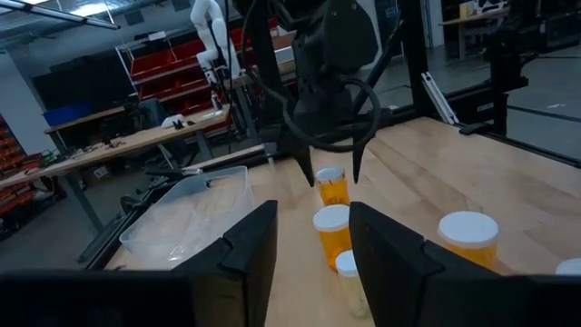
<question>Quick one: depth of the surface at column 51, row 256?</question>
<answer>250.3 centimeters</answer>
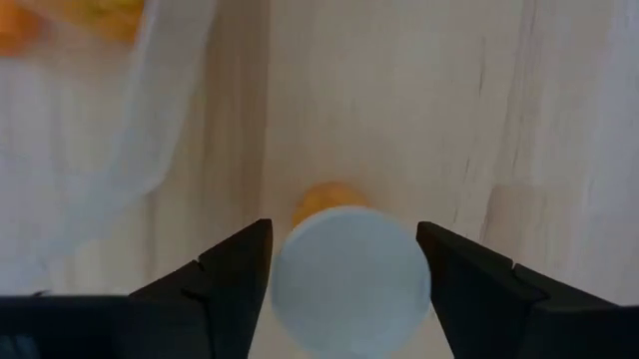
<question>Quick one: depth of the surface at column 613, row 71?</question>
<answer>16.1 centimeters</answer>
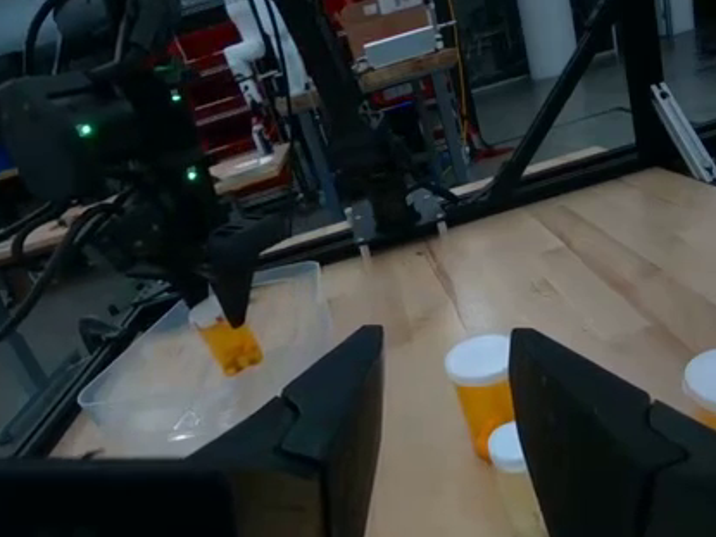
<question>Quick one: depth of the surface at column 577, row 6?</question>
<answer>463.8 centimeters</answer>
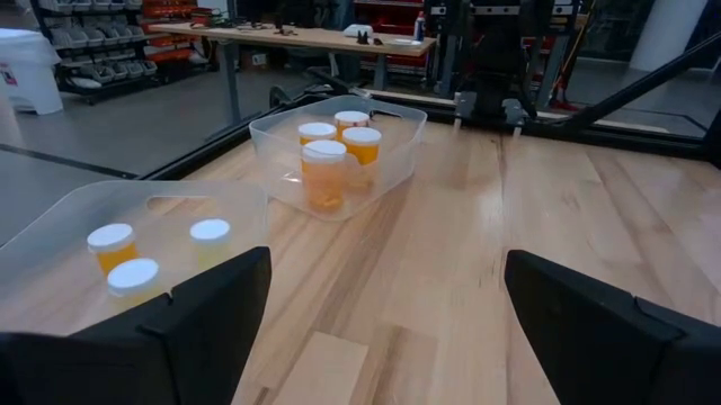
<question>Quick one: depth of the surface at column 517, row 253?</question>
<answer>10.3 centimeters</answer>
